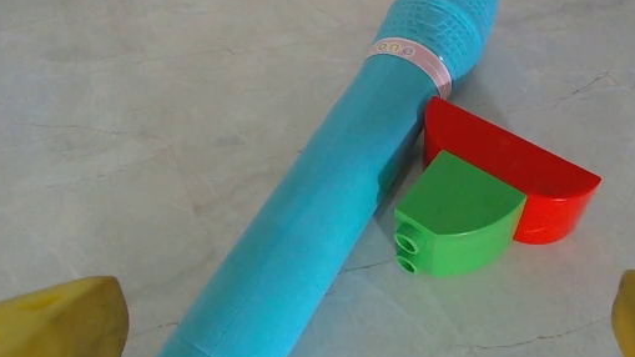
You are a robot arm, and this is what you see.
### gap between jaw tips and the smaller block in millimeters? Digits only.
66

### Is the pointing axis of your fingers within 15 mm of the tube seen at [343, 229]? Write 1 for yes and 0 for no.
0

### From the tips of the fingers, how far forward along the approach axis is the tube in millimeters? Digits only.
57

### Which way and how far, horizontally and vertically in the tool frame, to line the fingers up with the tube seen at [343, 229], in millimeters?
7 left; 29 down

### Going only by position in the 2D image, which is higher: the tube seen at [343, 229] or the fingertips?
the tube seen at [343, 229]

